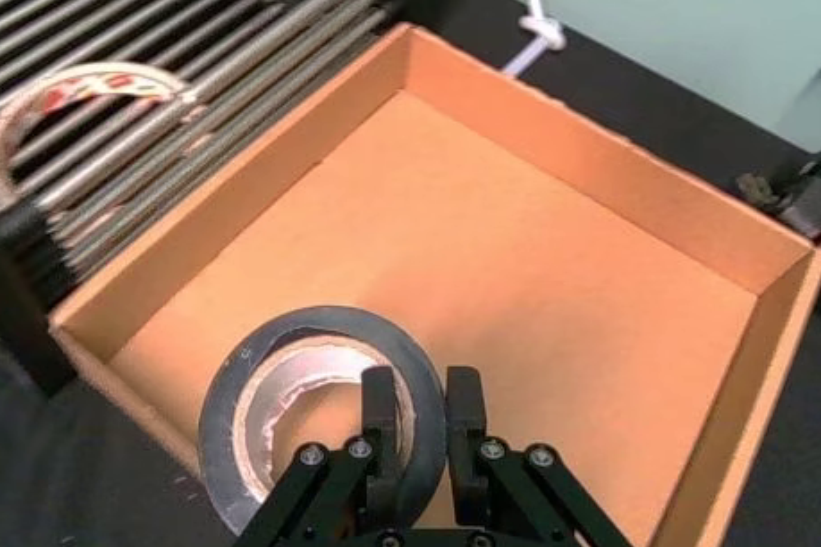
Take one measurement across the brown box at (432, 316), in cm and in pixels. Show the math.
Real span ≈ 20.2 cm
Edge pixels: (196, 192), (743, 480)
Span in pixels = sqrt((743 - 196)^2 + (480 - 192)^2) = 618 px
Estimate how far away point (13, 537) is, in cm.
21.8
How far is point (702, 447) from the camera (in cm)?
24.4
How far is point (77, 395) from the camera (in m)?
0.247
